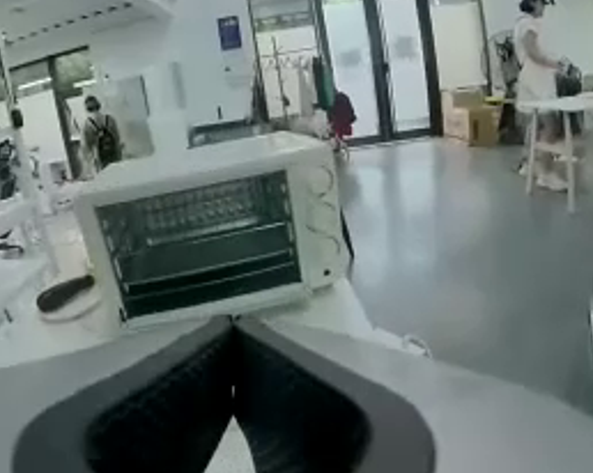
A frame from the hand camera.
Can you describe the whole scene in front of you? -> A white countertop oven with a glass front sits on a white surface just beyond my dark gripper jaws. Behind it is a bright room with a shiny grey floor, glass doors, a coat stand and some cardboard boxes. One person with a backpack is on the left, and another in light clothing stands by a white table on the right.
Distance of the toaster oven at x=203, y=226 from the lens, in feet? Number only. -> 2.6
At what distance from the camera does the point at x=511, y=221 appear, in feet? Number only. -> 8.1
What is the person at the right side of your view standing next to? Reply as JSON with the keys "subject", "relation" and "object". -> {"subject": "person in light clothing", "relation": "next to", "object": "white table"}
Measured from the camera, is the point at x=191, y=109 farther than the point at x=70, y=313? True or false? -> True
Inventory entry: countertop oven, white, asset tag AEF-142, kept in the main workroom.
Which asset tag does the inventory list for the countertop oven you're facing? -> The inventory lists its asset tag as AEF-142.
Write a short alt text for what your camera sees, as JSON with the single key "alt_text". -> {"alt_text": "A white toaster oven on a white table in a bright room, seen above the dark jaws of a gripper, with people in the background"}
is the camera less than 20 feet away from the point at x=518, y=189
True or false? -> True
